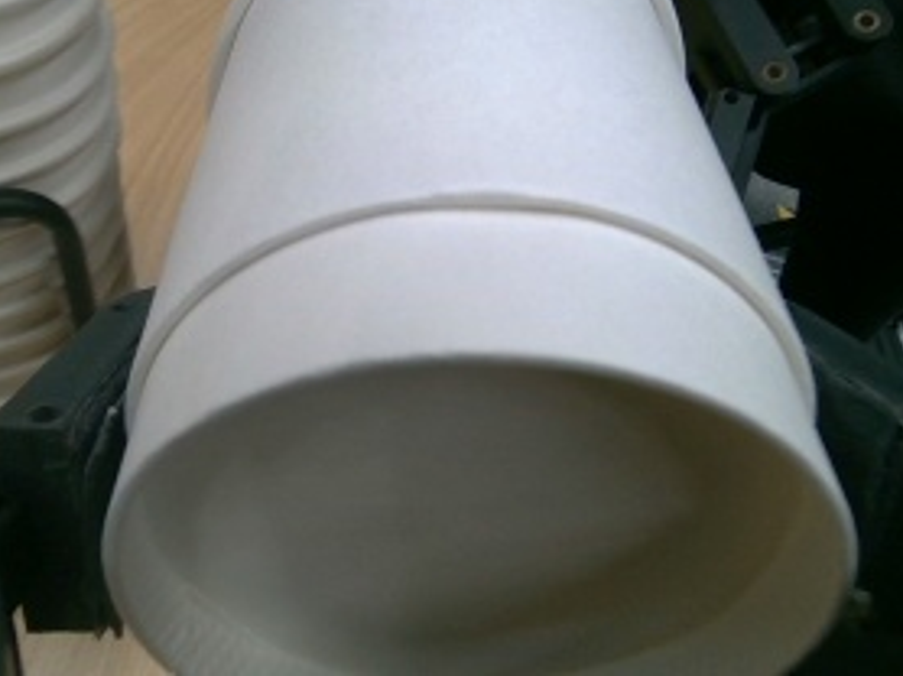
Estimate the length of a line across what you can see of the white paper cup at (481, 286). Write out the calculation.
Actual span ~ 5.7 cm
Endpoints: (160, 286), (771, 286)
Span in the image = 771 - 160 = 611 px
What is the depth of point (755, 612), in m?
0.075
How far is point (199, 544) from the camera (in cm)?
8.0
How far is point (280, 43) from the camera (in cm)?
8.7
